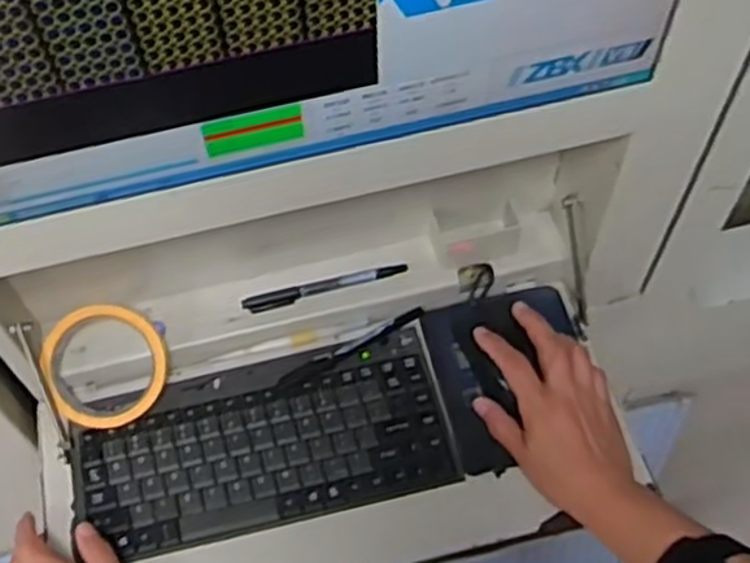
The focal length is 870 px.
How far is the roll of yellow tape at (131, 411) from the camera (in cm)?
69.4
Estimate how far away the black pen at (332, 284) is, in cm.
71.6
